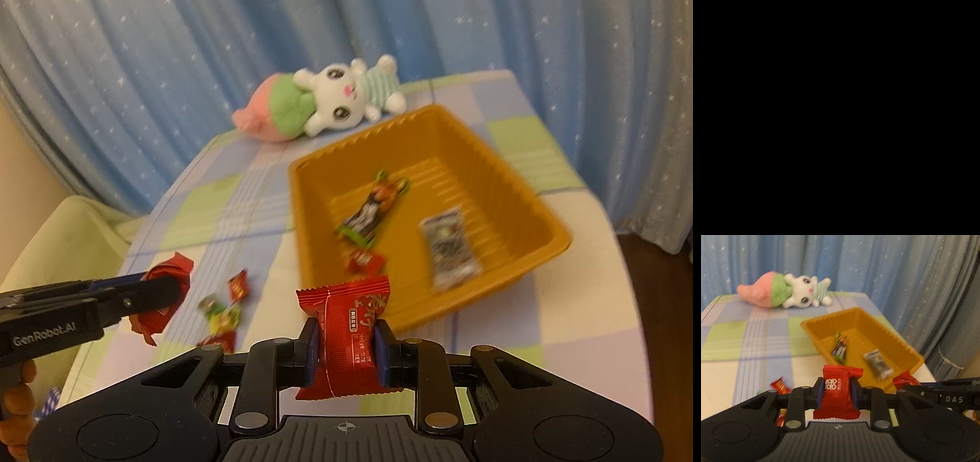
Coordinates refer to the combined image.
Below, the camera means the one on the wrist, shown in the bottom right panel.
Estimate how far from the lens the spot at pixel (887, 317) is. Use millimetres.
Roughly 1019 mm

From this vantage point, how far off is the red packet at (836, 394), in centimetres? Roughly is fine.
Roughly 14 cm

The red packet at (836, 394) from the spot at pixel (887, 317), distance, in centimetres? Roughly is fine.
Roughly 97 cm

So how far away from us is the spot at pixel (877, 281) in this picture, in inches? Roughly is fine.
Roughly 34 in

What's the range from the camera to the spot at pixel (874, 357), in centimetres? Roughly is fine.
Roughly 39 cm

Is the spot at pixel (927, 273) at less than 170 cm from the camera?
Yes

